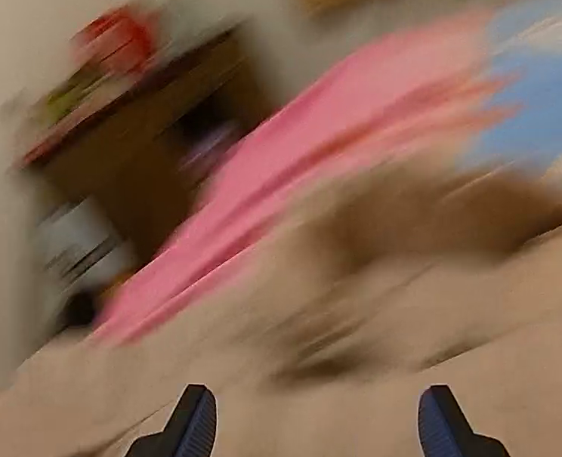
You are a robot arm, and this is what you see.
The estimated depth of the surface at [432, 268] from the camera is 298 millimetres.
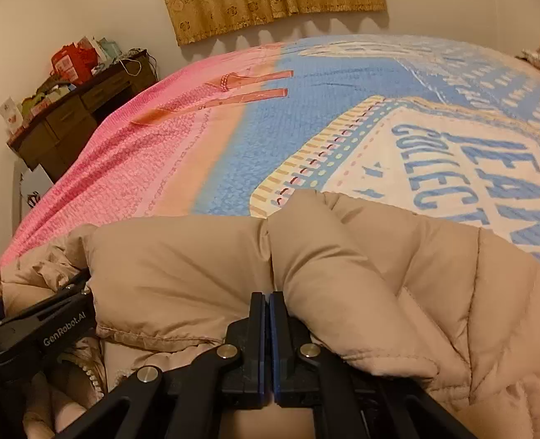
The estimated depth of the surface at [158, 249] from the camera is 115 millimetres.
